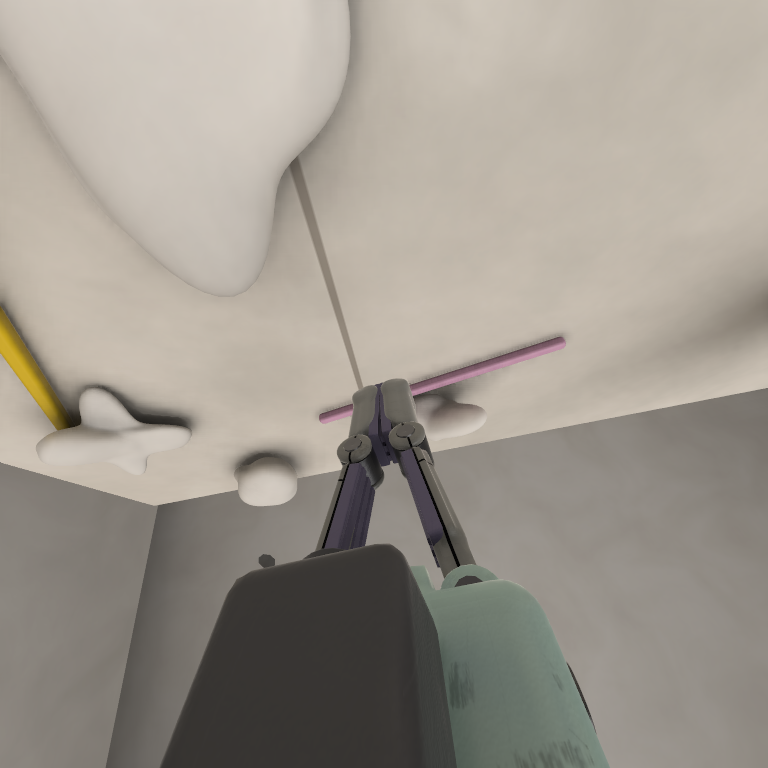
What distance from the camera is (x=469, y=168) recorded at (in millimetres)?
139

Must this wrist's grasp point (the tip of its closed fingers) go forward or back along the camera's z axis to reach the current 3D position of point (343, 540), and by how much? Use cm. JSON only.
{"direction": "back", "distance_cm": 5.1}

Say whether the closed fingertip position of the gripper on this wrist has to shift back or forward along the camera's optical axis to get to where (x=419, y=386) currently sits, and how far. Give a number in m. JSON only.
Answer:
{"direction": "forward", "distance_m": 0.148}

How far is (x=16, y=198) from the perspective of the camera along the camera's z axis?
121mm

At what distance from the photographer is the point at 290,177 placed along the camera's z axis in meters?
0.131

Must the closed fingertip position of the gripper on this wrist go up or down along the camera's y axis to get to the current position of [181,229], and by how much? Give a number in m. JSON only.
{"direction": "up", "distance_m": 0.061}

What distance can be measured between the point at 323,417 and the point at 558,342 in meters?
0.208

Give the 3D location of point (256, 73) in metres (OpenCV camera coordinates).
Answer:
(-0.033, -0.080, 0.083)

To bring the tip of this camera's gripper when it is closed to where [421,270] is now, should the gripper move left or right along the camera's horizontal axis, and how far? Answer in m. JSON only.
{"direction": "right", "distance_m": 0.021}

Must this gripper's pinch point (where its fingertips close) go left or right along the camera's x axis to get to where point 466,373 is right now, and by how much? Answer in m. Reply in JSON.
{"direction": "right", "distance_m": 0.069}

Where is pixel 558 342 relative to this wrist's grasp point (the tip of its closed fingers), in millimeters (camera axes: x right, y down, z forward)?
(138, -46, 126)

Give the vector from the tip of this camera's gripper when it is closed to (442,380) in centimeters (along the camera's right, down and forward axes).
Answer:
(4.9, -1.6, 14.4)

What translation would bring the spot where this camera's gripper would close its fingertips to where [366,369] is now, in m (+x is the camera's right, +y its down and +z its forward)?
(-0.014, -0.025, 0.124)

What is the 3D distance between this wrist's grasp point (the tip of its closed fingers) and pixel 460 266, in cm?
10.6

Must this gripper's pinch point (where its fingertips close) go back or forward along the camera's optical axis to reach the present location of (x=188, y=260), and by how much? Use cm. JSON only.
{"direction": "back", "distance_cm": 2.3}

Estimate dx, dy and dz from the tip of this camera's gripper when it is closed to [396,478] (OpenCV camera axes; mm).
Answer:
(76, 563, 1829)

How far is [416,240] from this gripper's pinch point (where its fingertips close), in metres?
0.095

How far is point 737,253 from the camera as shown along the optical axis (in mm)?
212
